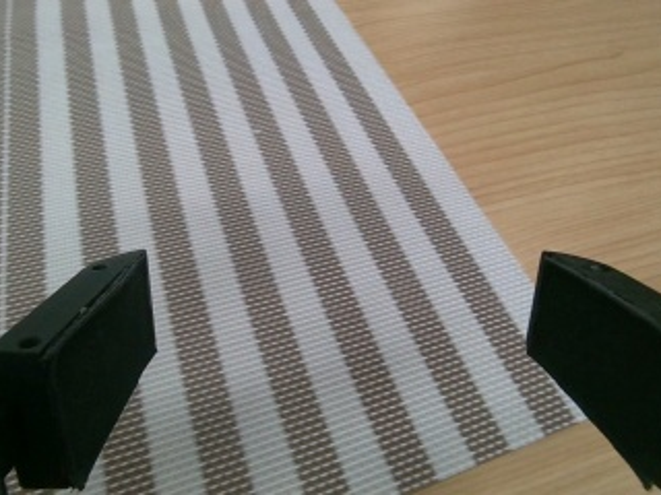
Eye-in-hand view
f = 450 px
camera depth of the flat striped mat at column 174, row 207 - 15.3 centimetres
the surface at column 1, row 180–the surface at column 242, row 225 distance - 8.7 centimetres
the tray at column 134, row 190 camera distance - no tray visible
